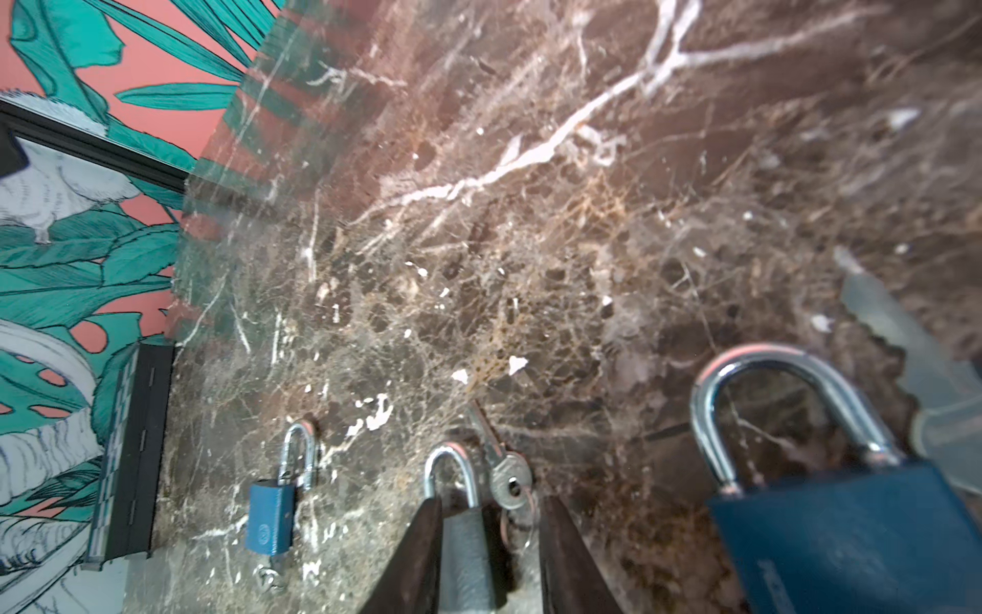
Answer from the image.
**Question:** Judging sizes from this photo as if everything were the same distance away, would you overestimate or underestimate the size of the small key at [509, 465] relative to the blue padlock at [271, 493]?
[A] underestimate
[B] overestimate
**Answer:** B

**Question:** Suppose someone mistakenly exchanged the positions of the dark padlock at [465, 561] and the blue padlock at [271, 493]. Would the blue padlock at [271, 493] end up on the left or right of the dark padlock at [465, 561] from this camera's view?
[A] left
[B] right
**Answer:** B

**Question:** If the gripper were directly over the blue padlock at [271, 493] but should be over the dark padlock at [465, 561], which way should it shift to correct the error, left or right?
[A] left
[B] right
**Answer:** B

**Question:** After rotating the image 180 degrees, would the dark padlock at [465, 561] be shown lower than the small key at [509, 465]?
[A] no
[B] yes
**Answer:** A

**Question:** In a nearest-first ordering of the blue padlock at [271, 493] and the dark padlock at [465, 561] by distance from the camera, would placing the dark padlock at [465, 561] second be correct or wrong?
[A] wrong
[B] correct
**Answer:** A

